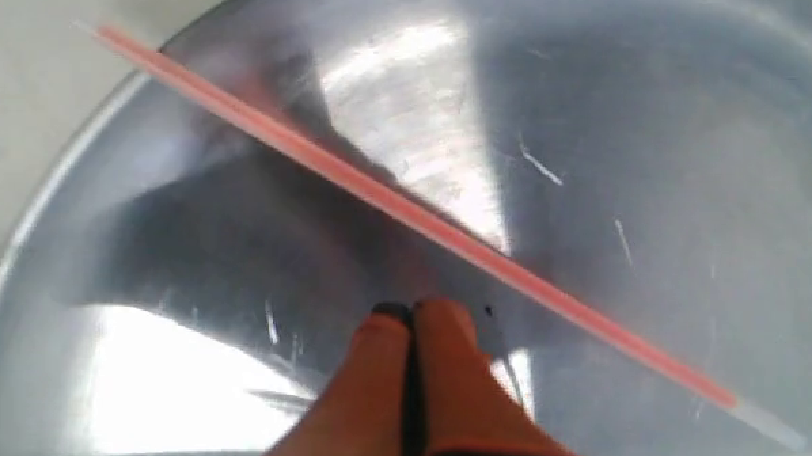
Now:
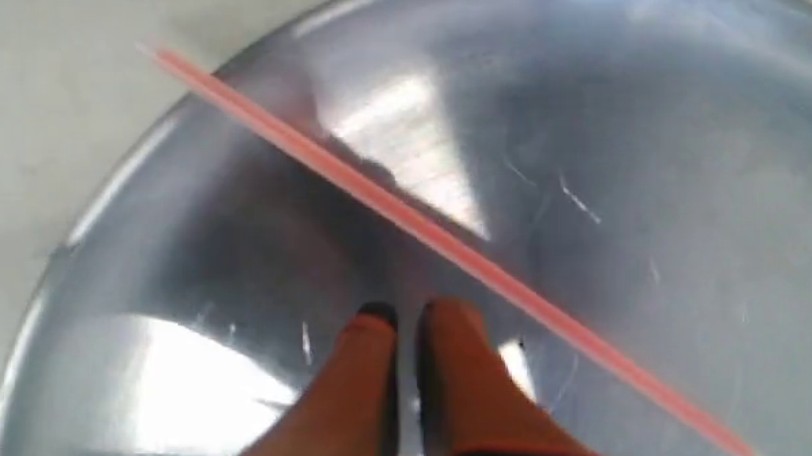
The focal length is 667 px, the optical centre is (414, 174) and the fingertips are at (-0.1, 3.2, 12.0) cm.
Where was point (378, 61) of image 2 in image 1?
[333, 32]
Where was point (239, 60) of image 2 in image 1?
[185, 35]
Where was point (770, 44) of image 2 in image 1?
out of view
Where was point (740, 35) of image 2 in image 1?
out of view
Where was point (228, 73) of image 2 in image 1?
[175, 49]
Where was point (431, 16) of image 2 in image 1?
out of view
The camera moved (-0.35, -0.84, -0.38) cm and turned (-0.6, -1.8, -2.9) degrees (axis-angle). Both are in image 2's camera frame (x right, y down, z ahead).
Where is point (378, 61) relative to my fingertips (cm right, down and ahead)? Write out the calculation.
Match in image 1: (333, 32)
Lens distortion: small
With the camera's turn undone = (333, 32) rotated by (0.6, 1.8, 2.9) degrees = (361, 22)
Shift in y = 22 − 61 = -39 px
Pixels from centre = 22 − 174 = -152 px
Depth = (focal length × move down − pixels from centre × move ahead) ÷ shift = (667 × (-0.84) − (-152) × (-0.38)) ÷ (-39) = (-560.28 − 57.76) ÷ (-39) = -618.04 ÷ (-39) = 15.8 cm
Right of the camera = (x − centre x) × depth ÷ focal length = (378 − 414) × 15.8 ÷ 667 = -0.9 cm
Down from the camera = (y − centre y) × depth ÷ focal length = (61 − 174) × 15.8 ÷ 667 = -2.7 cm
From the fingertips = (right, down, depth) − fingertips = (-0.9, -2.7, 15.8) − (-0.1, 3.2, 12.0) = (-0.8, -5.9, 3.8) cm
Between the fingers? no
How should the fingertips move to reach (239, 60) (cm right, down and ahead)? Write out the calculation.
Match in image 1: (185, 35)
Lens distortion: small
With the camera's turn undone = (185, 35) rotated by (0.6, 1.8, 2.9) degrees = (215, 18)
Shift in y = 18 − 60 = -42 px
Pixels from centre = 18 − 174 = -156 px
Depth = (focal length × move down − pixels from centre × move ahead) ÷ shift = (667 × (-0.84) − (-156) × (-0.38)) ÷ (-42) = (-560.28 − 59.28) ÷ (-42) = -619.56 ÷ (-42) = 14.8 cm
Right of the camera = (x − centre x) × depth ÷ focal length = (239 − 414) × 14.8 ÷ 667 = -3.9 cm
Down from the camera = (y − centre y) × depth ÷ focal length = (60 − 174) × 14.8 ÷ 667 = -2.5 cm
From the fingertips = (right, down, depth) − fingertips = (-3.9, -2.5, 14.8) − (-0.1, 3.2, 12.0) = (-3.8, -5.7, 2.8) cm
Between the fingers? no
